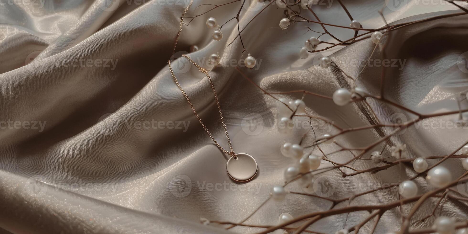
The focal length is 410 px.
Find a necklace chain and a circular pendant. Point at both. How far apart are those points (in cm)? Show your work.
Necklace chain: at (194, 111), depth ≈ 21.2 cm
Circular pendant: at (242, 167), depth ≈ 19.6 cm
Offset across the image ≈ 3.6 cm
Depth offset = 21.2 - 19.6 = 1.6 cm
Total distance = √(offset across the image² + depth offset²) = √(3.6² + 1.6²) = 3.9 cm
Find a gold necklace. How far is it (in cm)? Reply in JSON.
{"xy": [236, 161], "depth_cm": 19.8}
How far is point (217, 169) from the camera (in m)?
0.199
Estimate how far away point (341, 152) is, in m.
0.193
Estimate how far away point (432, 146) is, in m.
0.183
